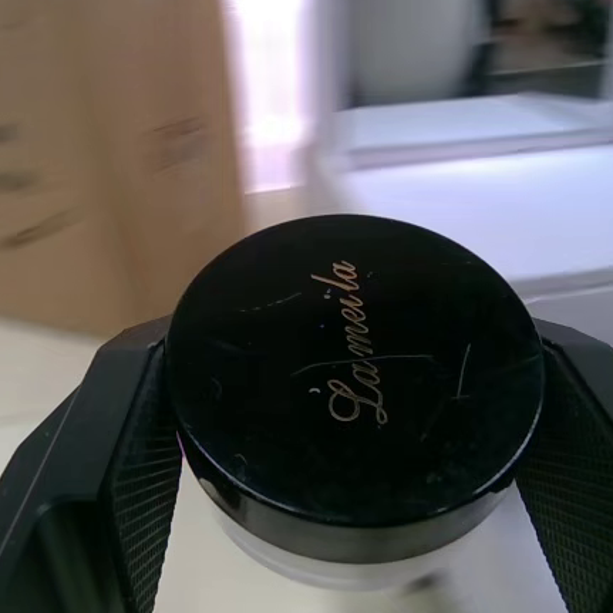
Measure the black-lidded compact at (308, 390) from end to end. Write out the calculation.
Actual size ≈ 4.7 cm
Endpoints: (169, 390), (542, 390)
Size in the image = 542 − 169 = 373 px
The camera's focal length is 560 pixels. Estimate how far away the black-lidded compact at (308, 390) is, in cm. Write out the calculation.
Distance from the camera = focal length × actual size ÷ size in the image = 560 × 4.7 ÷ 373 = 7.1 cm
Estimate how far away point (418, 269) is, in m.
0.083
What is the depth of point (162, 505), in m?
0.075
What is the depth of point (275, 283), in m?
0.081
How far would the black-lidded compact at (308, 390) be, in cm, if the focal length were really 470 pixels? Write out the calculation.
Distance from the camera = focal length × actual size ÷ size in the image = 470 × 4.7 ÷ 373 = 5.9 cm
